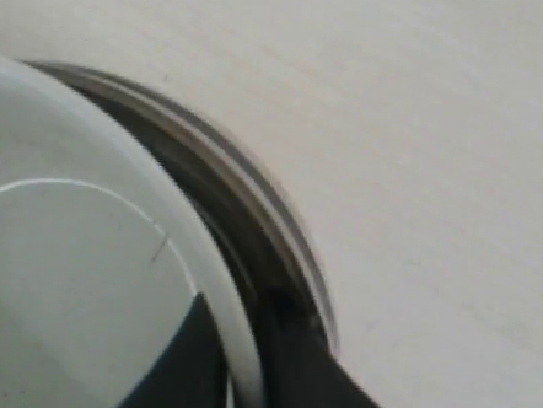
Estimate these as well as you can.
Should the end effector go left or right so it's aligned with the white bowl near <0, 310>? left
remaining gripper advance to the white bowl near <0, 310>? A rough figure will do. 4 cm
